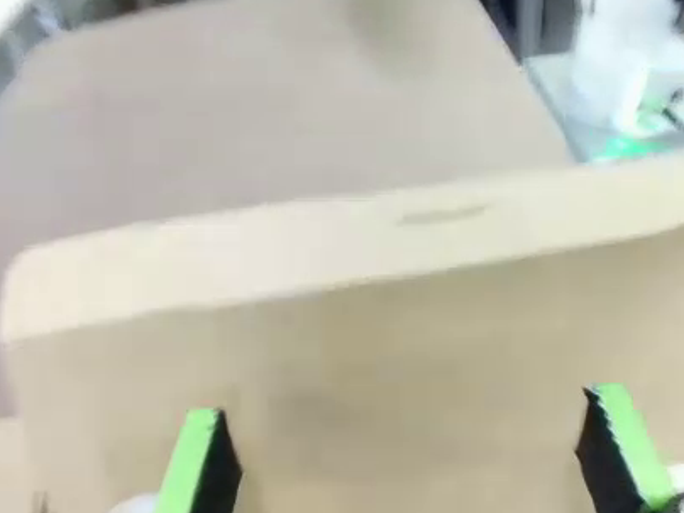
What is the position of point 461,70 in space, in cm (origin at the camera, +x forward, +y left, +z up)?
(57.5, -11.6, 18.3)

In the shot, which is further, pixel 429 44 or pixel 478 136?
pixel 429 44

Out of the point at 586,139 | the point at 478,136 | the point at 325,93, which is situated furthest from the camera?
the point at 586,139

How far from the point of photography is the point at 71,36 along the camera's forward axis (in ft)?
2.505

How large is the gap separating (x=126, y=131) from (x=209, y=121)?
0.087 meters

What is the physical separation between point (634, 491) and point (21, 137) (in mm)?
667

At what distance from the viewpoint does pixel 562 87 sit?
0.769 metres

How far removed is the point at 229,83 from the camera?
1.986 ft

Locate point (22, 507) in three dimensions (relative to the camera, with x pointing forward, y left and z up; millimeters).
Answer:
(232, 143, -111)

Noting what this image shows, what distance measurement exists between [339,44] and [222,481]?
22.91 inches

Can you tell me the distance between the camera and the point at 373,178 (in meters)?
0.479

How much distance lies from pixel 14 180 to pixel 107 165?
0.108 meters

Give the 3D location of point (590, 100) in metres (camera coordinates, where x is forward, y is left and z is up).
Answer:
(0.714, -0.311, 0.198)

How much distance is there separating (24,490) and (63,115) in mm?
482

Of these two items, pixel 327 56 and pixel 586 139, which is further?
pixel 586 139

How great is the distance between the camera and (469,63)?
58.3 cm

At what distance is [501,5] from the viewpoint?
6.805ft

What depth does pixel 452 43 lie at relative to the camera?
612mm

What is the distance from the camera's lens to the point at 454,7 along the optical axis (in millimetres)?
671

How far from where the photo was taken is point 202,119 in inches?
22.23

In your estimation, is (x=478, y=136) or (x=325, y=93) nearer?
(x=478, y=136)

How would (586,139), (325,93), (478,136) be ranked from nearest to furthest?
(478,136), (325,93), (586,139)

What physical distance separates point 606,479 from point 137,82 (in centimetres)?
64.2
